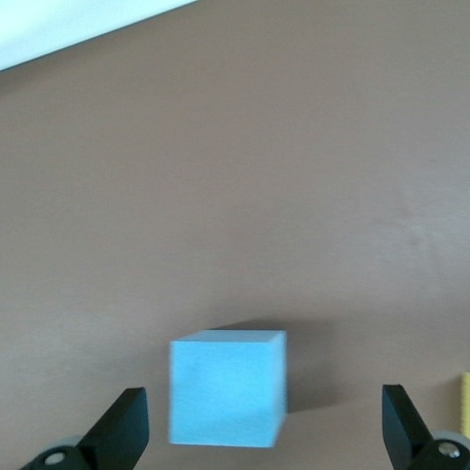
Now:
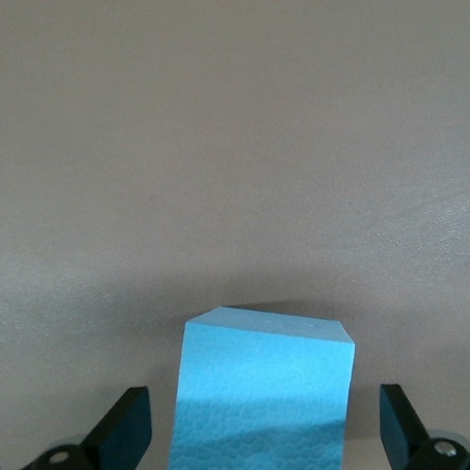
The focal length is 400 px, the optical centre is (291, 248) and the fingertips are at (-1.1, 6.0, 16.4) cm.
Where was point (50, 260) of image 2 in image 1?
[92, 311]
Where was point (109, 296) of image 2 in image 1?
[132, 331]
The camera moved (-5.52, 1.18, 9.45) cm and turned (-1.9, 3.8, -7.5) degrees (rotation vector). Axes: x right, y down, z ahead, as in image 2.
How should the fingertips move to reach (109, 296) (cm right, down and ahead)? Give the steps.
Match in image 1: (132, 331)
Lens distortion: small
Corrected for the turn = (132, 331) rotated by (1.9, -3.8, 7.5) degrees = (92, 296)
Disparity in x = 92 - 109 = -17 px
Pixels from centre = 92 - 291 = -199 px
Depth = (focal length · move right - pixels from centre · move ahead) / disparity = (400 · (-5.52) - (-199) · 9.45) / (-17) = (-2208 - (-1880.55)) / (-17) = -327.45 / (-17) = 19.3 cm
Right of the camera = (x - centre x) · depth / focal length = (109 - 291) · 19.3 / 400 = -8.8 cm
Down from the camera = (y - centre y) · depth / focal length = (296 - 248) · 19.3 / 400 = 2.3 cm
From the fingertips = (right, down, depth) - fingertips = (-8.8, 2.3, 19.3) - (-1.1, 6.0, 16.4) = (-7.7, -3.7, 2.9) cm
If I closed now, would that point be between the fingertips? no
